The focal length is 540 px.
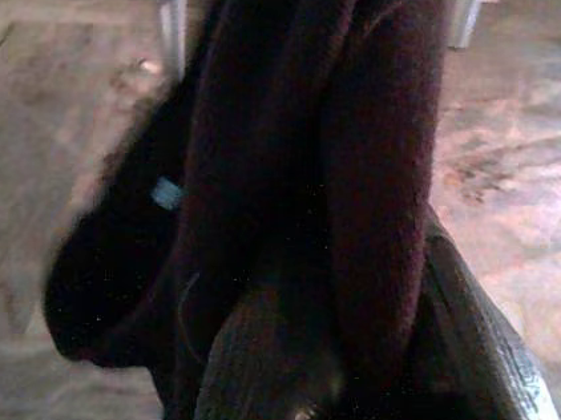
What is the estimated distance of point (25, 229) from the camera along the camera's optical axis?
39.31 inches

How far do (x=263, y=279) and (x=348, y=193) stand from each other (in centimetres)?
1.4

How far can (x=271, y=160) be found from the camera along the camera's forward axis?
0.228 feet

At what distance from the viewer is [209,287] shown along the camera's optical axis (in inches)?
2.96

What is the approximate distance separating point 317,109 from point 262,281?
2.2cm

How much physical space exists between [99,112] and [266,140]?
1.252 meters

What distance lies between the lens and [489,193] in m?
1.183

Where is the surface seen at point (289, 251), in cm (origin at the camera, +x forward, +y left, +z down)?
(6.7, -0.1, 0.5)

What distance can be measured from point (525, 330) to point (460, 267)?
3.317 feet

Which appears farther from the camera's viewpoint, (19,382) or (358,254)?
(19,382)

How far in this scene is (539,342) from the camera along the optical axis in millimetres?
948

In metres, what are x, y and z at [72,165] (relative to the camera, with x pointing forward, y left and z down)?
(1.114, 0.423, -0.092)

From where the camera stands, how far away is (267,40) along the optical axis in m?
0.069

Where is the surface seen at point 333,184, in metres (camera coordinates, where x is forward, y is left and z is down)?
(0.063, -0.006, -0.003)

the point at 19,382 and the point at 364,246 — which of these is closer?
the point at 364,246

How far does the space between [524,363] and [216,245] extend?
40 mm

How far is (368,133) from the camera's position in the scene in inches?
2.39

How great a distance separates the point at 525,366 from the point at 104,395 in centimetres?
87.2

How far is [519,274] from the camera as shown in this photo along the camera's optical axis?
41.07 inches

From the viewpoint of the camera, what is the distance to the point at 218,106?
72 millimetres

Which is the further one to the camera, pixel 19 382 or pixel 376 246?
pixel 19 382
